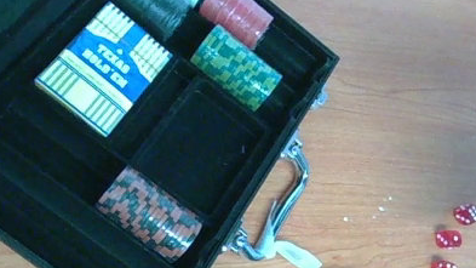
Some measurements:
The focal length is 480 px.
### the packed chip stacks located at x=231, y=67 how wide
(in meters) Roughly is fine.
0.04 m

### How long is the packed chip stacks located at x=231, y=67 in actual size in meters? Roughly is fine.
0.07 m

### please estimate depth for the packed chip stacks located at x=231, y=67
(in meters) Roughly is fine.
0.37 m

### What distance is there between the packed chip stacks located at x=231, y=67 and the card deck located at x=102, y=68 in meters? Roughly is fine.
0.10 m

